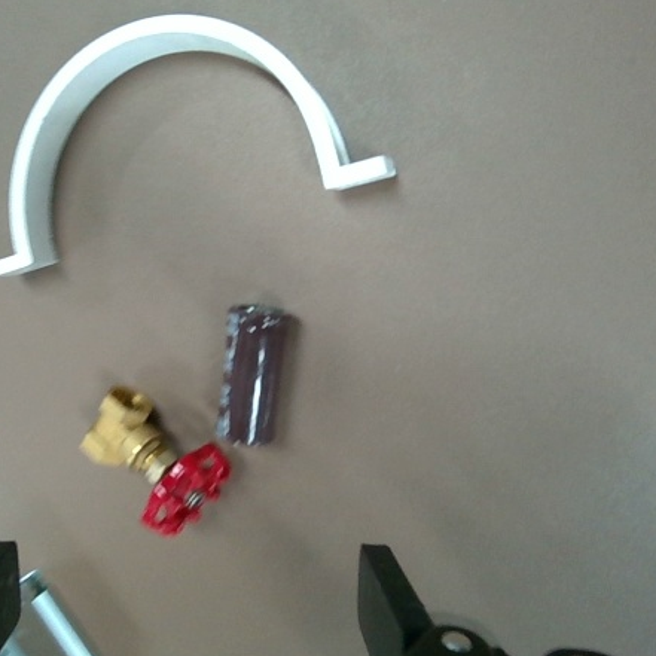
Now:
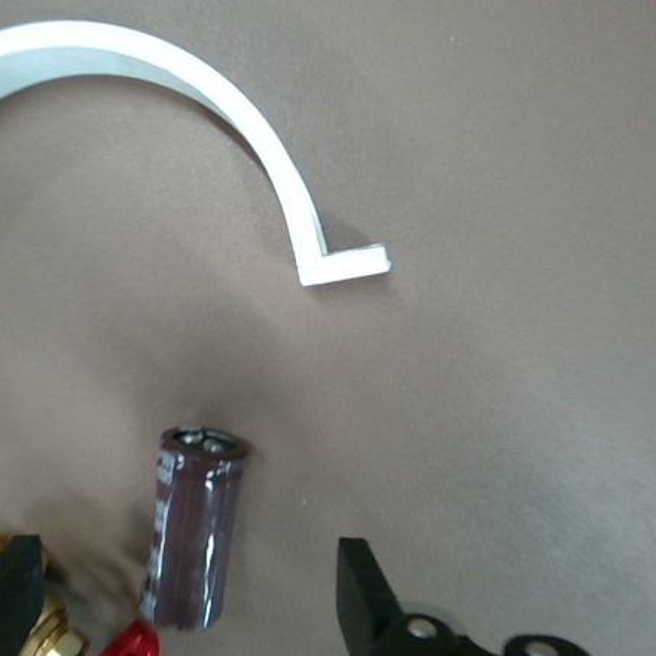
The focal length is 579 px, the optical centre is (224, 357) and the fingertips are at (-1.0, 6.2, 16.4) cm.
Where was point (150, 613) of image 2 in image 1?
[222, 433]
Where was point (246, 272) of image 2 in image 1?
[292, 189]
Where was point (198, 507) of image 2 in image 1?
[255, 351]
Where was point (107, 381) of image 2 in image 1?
[194, 274]
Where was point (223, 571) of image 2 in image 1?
[275, 405]
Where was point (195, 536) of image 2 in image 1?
[253, 372]
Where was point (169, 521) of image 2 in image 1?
[234, 362]
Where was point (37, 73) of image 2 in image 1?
[146, 54]
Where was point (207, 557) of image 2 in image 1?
[261, 386]
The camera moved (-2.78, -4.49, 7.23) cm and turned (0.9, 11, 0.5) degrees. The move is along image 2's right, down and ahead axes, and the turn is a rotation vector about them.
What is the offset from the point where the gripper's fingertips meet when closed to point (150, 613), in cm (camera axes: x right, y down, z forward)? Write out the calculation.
Match in image 1: (222, 433)
Lens distortion: small
Without the rotation = (222, 433) rotated by (-0.9, -11, -0.5) degrees = (110, 444)
Shift in y = 444 - 613 = -169 px
Pixels from centre = 444 - 357 = 87 px
Depth = (focal length × move down - pixels from centre × move ahead) / shift = (579 × (-4.49) - 87 × 7.23) / (-169) = (-2599.71 - 629.01) / (-169) = -3228.72 / (-169) = 19.1 cm
Right of the camera = (x - centre x) × depth / focal length = (150 - 224) × 19.1 / 579 = -2.4 cm
Down from the camera = (y - centre y) × depth / focal length = (613 - 357) × 19.1 / 579 = 8.4 cm
Offset = (right, down, depth) - fingertips = (-2.4, 8.4, 19.1) - (-1.0, 6.2, 16.4) = (-1.4, 2.2, 2.7) cm
Between the fingers? no
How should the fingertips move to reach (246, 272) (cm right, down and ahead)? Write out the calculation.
Match in image 1: (292, 189)
Lens distortion: small
Without the rotation = (292, 189) rotated by (-0.9, -11, -0.5) degrees = (179, 199)
Shift in y = 199 - 272 = -73 px
Pixels from centre = 199 - 357 = -158 px
Depth = (focal length × move down - pixels from centre × move ahead) / shift = (579 × (-4.49) - (-158) × 7.23) / (-73) = (-2599.71 - (-1142.34)) / (-73) = -1457.37 / (-73) = 20.0 cm
Right of the camera = (x - centre x) × depth / focal length = (246 - 224) × 20.0 / 579 = 0.8 cm
Down from the camera = (y - centre y) × depth / focal length = (272 - 357) × 20.0 / 579 = -2.9 cm
Offset = (right, down, depth) - fingertips = (0.8, -2.9, 20.0) - (-1.0, 6.2, 16.4) = (1.8, -9.1, 3.6) cm
Between the fingers? no
